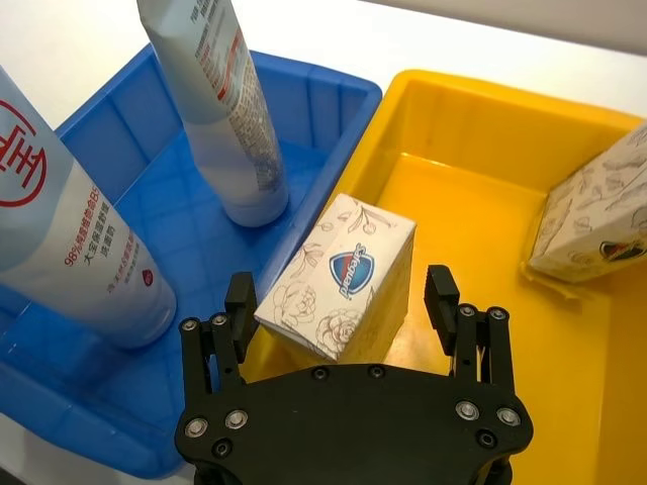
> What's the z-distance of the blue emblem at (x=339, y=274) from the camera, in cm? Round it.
Approx. 13 cm.
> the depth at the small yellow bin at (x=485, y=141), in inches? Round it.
Approx. 10 in.
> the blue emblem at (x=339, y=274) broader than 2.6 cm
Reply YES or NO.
NO.
